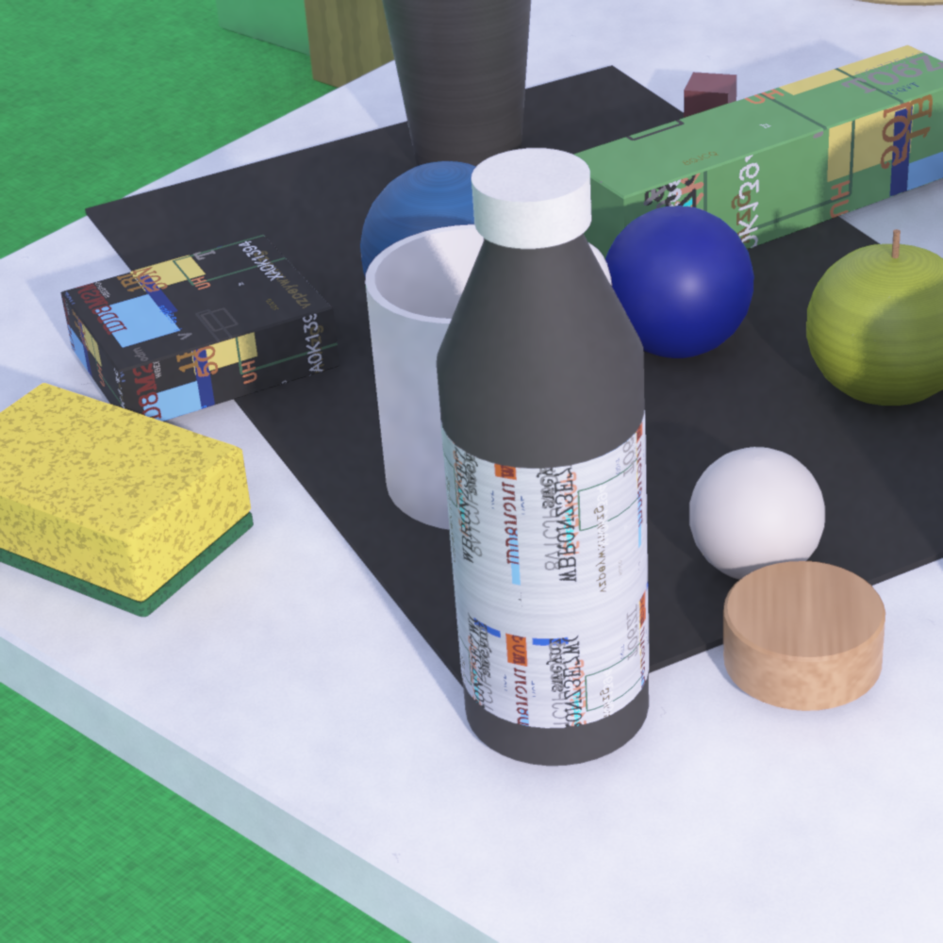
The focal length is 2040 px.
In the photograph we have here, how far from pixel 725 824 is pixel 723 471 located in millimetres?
120

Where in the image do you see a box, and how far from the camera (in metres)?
[782, 152], 0.825 metres

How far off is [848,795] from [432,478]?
18.2 cm

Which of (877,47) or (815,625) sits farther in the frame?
(877,47)

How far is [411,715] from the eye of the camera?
622 millimetres

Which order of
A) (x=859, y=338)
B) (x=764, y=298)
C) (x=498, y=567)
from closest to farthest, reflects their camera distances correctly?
(x=498, y=567), (x=859, y=338), (x=764, y=298)

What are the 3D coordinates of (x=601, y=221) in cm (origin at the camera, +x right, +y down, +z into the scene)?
(5.2, -10.0, 81.4)

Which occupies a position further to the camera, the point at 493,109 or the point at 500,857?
the point at 493,109

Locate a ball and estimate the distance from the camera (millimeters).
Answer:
[755, 511], 633 millimeters

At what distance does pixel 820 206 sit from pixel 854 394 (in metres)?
0.15

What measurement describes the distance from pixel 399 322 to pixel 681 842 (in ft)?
0.63

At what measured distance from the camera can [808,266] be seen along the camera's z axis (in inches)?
32.56

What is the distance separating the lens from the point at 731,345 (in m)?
0.78

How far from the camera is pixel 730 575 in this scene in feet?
2.14

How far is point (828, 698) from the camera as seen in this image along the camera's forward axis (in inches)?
23.82

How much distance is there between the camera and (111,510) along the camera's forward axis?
0.66 metres

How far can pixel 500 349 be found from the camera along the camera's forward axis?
0.53 m

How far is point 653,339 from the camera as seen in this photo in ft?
2.47

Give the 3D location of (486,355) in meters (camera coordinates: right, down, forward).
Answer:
(0.004, -0.030, 0.527)
